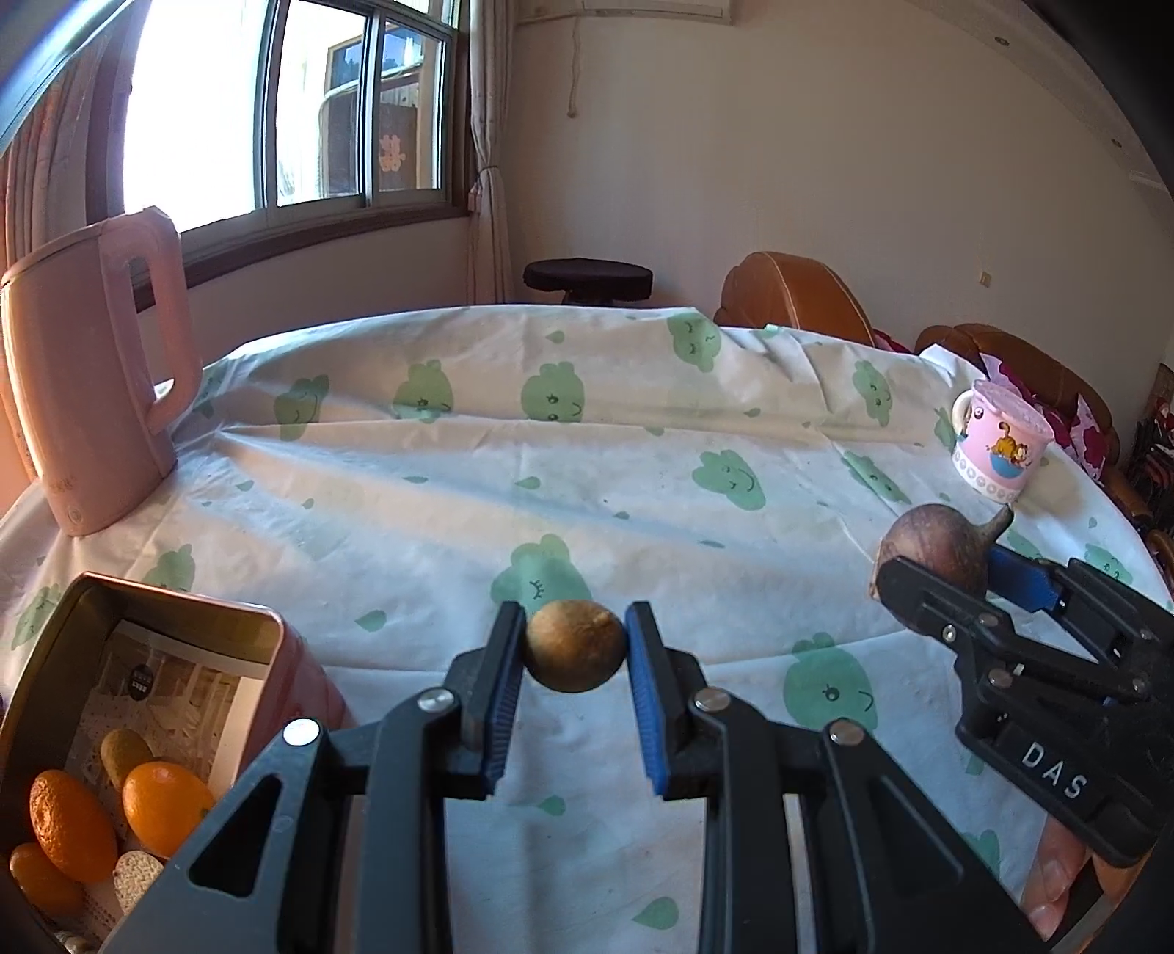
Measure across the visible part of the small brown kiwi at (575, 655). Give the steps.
True size ~ 2.3 cm
Endpoints: (575, 599), (575, 693)
Size in pixels = 693 - 599 = 94 px
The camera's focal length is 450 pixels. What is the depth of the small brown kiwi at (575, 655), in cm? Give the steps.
Distance from the camera = focal length * true size / size in pixels = 450 * 2.3 / 94 = 11.0 cm
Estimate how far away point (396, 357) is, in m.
0.298
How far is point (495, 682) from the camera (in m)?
0.083
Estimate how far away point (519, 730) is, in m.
0.138
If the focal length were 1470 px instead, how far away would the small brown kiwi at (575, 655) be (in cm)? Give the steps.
Distance from the camera = focal length * true size / size in pixels = 1470 * 2.3 / 94 = 36.0 cm
